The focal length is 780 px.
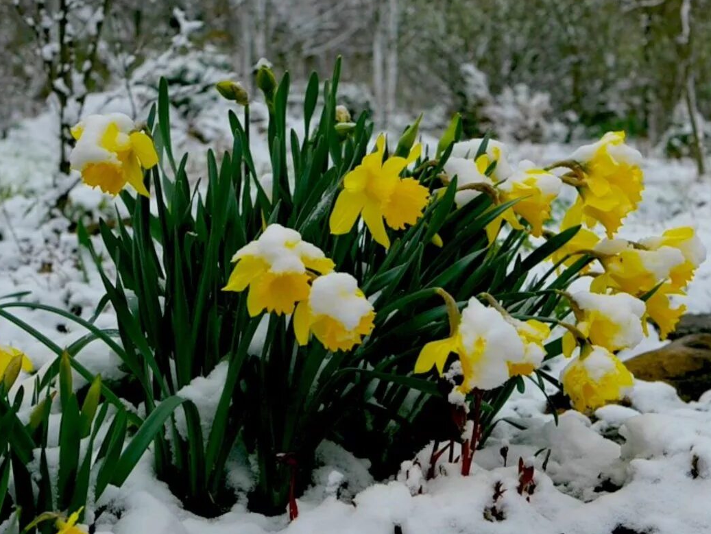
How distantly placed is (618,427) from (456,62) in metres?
5.86

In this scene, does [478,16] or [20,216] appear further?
[478,16]

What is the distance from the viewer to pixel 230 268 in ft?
3.23

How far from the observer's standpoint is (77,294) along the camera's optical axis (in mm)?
1939

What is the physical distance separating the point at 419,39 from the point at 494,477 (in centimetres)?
660

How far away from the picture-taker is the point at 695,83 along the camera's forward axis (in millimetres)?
6820

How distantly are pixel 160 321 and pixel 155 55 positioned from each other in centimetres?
328

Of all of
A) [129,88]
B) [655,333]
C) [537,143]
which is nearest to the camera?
[655,333]

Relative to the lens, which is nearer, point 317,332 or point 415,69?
point 317,332

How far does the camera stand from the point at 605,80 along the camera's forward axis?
728 cm

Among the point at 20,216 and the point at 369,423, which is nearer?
the point at 369,423

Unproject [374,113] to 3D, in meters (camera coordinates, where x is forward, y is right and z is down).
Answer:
(6.57, 0.16, -1.30)

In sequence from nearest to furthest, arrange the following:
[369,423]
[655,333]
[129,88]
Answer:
[369,423], [655,333], [129,88]

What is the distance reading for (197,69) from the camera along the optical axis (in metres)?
4.75

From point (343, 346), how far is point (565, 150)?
6.81 m

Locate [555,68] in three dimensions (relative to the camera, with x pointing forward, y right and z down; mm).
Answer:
(6893, 1775, -1757)

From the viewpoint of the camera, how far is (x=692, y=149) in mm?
5607

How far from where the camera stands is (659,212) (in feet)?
13.3

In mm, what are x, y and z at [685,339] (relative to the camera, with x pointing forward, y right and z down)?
(1772, 753, 166)

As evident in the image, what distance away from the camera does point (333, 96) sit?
104cm

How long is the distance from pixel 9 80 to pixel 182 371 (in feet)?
16.4

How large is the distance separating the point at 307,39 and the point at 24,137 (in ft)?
8.43

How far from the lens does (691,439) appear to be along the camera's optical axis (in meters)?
1.06
